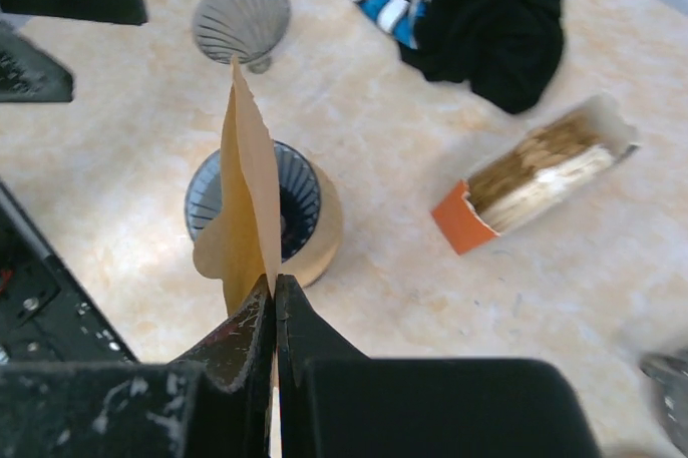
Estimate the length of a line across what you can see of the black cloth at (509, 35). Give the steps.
Actual size: about 15.6 cm
Edge pixels: (429, 3), (561, 56)
Size in pixels = sqrt((561 - 429)^2 + (56 - 3)^2) = 142 px
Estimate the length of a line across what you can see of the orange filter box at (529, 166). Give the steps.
Actual size: about 5.5 cm
Edge pixels: (516, 147), (554, 203)
Size in pixels = sqrt((554 - 516)^2 + (203 - 147)^2) = 68 px
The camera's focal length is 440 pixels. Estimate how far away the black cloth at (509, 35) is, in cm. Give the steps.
Depth = focal length * actual size / size in pixels = 440 * 15.6 / 142 = 48.3 cm
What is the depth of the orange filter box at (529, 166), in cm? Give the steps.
Depth = focal length * actual size / size in pixels = 440 * 5.5 / 68 = 35.6 cm
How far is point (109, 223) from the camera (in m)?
0.531
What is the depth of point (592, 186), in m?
0.450
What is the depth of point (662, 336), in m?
0.408
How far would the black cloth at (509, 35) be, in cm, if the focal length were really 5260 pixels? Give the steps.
Depth = focal length * actual size / size in pixels = 5260 * 15.6 / 142 = 577.9 cm
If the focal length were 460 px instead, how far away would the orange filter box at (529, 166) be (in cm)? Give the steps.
Depth = focal length * actual size / size in pixels = 460 * 5.5 / 68 = 37.2 cm
